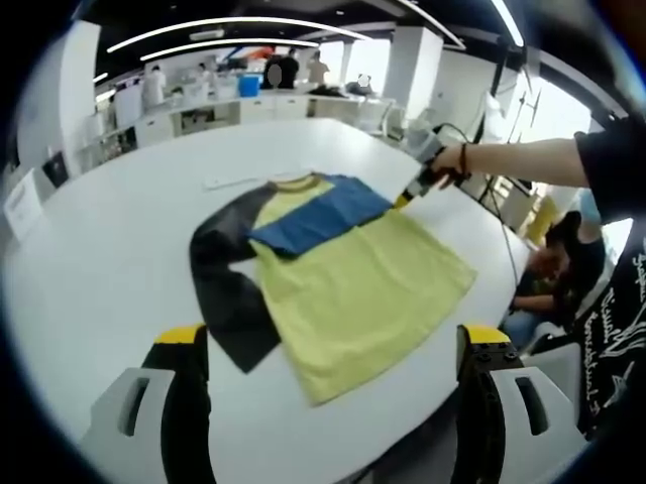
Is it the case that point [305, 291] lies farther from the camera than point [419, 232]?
No.
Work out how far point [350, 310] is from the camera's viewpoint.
About 268 millimetres.
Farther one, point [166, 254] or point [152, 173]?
Point [152, 173] lies farther out.
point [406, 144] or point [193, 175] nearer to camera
Point [406, 144], it seems.
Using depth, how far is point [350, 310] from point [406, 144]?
approx 330 millimetres
